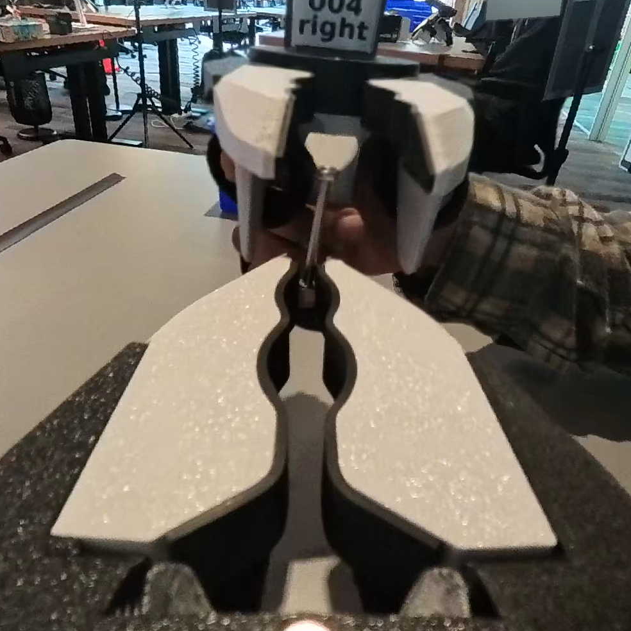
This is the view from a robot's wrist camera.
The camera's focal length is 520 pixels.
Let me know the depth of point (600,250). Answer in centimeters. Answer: Somewhere near 31.5 cm.
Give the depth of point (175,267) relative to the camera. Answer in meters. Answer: Looks like 0.493 m.
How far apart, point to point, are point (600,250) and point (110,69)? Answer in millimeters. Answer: Approximately 5078 mm.
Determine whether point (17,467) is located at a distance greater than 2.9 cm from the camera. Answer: Yep.
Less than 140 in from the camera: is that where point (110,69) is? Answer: Nope.
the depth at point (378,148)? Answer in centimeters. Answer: Approximately 19.5 cm.
